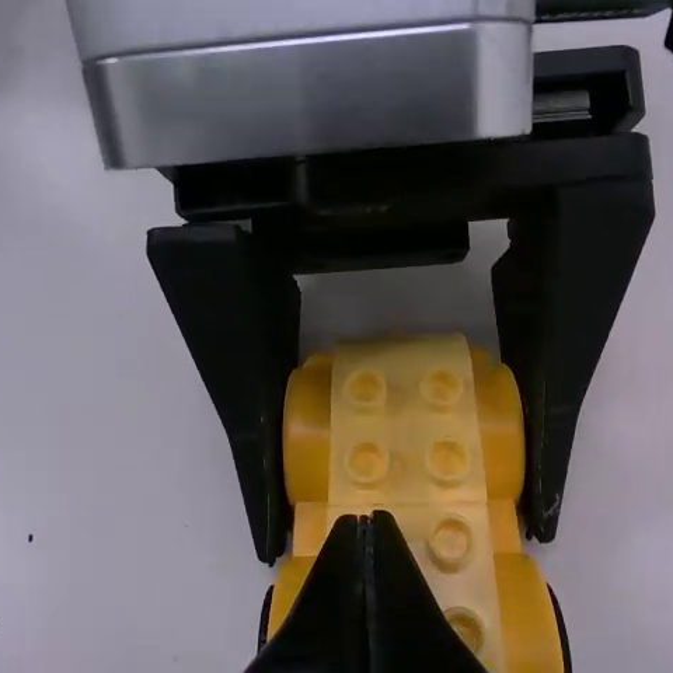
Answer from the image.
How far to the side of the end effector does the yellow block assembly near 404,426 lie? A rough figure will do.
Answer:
8 mm right
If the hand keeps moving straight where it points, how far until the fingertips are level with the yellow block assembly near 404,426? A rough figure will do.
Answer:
approximately 26 mm
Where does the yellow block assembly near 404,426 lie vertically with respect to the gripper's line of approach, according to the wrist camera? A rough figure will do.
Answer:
6 mm up
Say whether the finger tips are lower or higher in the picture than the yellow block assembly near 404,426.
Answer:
lower
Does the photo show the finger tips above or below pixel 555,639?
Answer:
above
